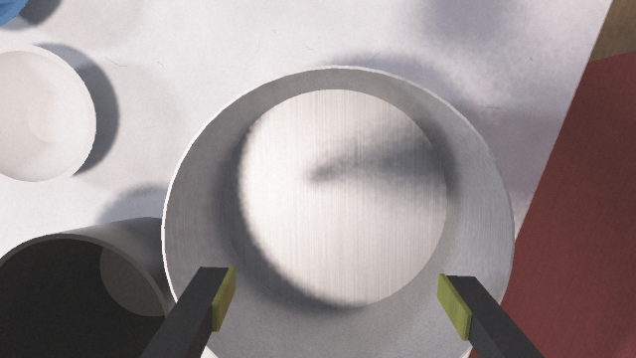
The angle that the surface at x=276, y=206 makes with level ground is 0 degrees.
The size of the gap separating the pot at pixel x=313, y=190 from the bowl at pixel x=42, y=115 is 0.080m.
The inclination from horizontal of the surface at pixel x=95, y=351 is 81 degrees.
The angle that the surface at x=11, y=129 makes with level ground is 35 degrees.
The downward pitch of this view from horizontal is 82 degrees.
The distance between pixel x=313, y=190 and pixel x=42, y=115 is 0.192m.
